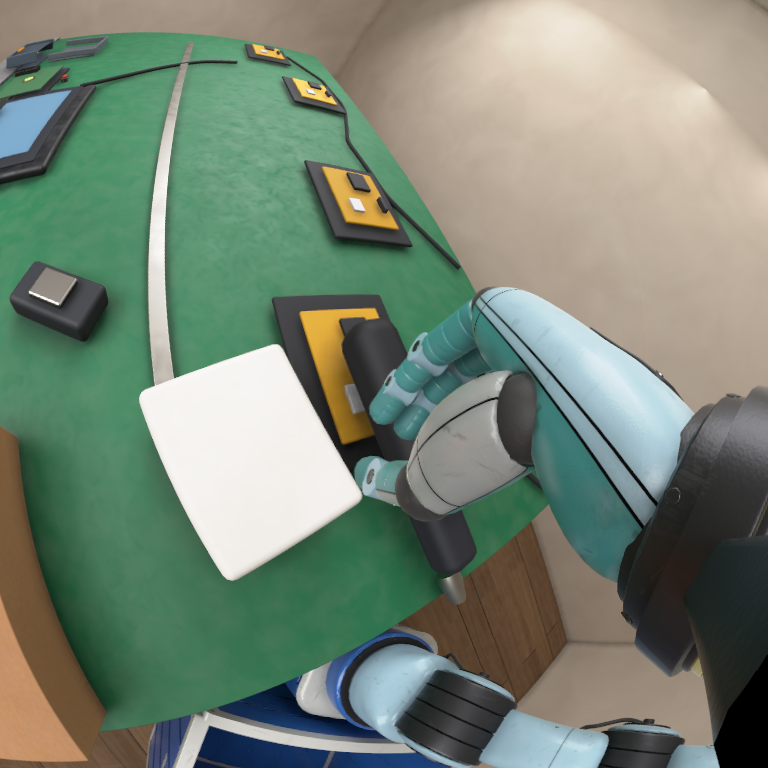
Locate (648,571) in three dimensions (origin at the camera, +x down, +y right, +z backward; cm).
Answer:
(3.3, 4.7, -3.9)

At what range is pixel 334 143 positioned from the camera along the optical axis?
859mm

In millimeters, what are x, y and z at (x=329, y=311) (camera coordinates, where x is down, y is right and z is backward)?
(-120, -90, -538)

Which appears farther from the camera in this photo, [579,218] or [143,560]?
[579,218]

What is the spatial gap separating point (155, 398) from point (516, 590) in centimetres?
182.9

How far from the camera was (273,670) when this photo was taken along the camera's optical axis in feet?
0.992

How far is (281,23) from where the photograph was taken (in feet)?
5.280

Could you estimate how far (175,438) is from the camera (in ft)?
0.860

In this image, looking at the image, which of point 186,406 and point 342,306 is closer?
point 186,406

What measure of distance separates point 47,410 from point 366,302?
1.824 ft

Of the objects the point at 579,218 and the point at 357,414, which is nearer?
the point at 357,414

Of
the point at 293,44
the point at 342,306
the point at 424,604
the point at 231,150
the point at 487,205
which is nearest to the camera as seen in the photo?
the point at 424,604

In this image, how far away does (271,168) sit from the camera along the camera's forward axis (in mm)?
664

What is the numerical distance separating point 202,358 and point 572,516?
48.0 cm

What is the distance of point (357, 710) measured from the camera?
325 millimetres

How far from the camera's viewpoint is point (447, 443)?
0.095m

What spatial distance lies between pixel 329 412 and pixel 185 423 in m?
0.233

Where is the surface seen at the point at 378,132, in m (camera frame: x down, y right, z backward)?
(-1.990, -0.044, -2.122)

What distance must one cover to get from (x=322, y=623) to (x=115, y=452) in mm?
350

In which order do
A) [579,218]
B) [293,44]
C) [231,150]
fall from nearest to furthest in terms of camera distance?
[231,150], [579,218], [293,44]

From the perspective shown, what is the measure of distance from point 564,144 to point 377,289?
54.25 inches

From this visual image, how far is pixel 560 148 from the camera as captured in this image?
116.7cm

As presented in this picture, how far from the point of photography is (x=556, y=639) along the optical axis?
1427 mm
